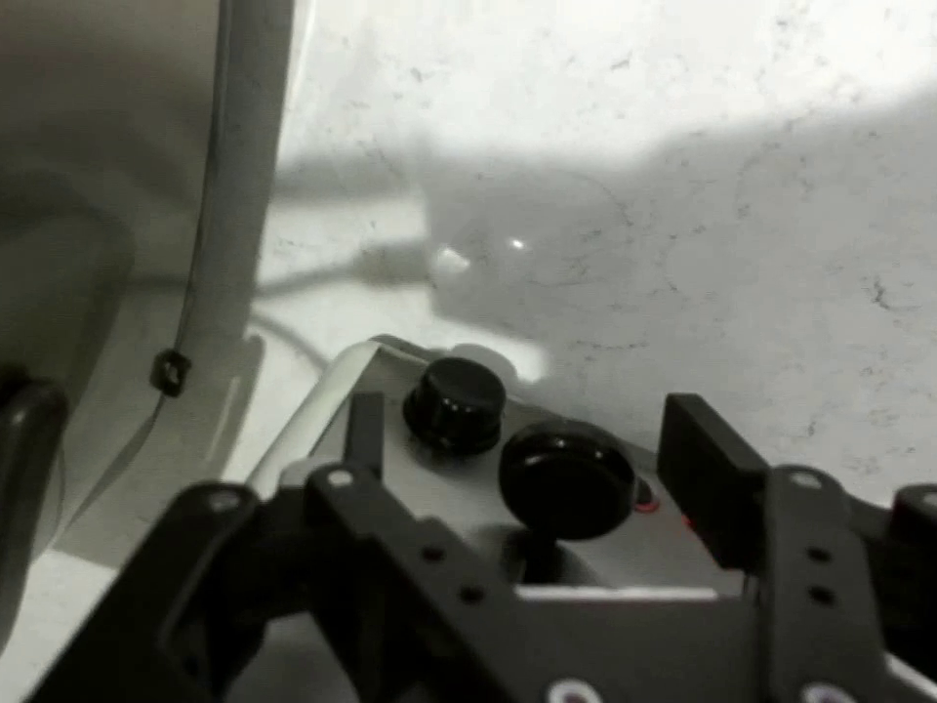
how wide would u say the small black dial is
Measure in cm.
2.6 cm.
Give me the range from the camera to the small black dial.
A) 5.3 cm
B) 37.6 cm
C) 19.5 cm
D) 10.1 cm
C
